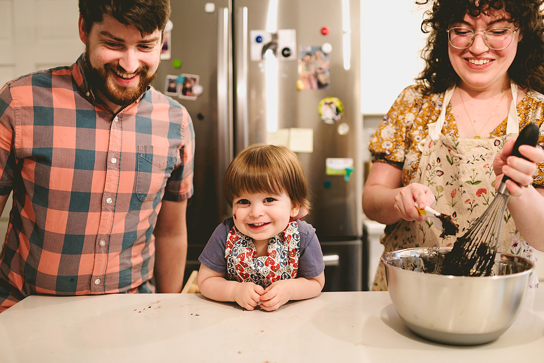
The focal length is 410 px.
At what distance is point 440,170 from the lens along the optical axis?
1.13m

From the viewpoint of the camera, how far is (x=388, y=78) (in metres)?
2.42

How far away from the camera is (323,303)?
0.88m

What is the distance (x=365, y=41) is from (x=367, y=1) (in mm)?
217

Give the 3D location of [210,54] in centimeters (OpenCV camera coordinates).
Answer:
(-30, -62, 200)

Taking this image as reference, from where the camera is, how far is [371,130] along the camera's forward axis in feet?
8.87

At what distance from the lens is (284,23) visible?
6.64 feet

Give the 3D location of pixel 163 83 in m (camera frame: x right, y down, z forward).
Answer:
(-0.54, -0.48, 2.02)

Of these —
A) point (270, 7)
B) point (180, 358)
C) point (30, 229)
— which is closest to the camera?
point (180, 358)

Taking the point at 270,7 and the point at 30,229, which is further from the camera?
the point at 270,7

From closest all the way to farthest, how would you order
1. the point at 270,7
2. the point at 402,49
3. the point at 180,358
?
the point at 180,358 < the point at 270,7 < the point at 402,49

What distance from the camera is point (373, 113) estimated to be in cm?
247

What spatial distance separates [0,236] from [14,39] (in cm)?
109

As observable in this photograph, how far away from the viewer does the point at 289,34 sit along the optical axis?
6.67ft

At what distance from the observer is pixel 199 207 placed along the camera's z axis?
2.05 metres

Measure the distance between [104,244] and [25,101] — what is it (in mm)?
401

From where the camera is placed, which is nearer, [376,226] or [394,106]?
[394,106]

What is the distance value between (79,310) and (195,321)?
0.26 meters

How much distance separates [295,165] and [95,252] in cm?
58

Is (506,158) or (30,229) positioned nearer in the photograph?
(506,158)

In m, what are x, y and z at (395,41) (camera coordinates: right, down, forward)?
(0.72, -0.82, 2.39)

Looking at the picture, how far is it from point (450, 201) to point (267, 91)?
1166 mm

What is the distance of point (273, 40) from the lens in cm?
203
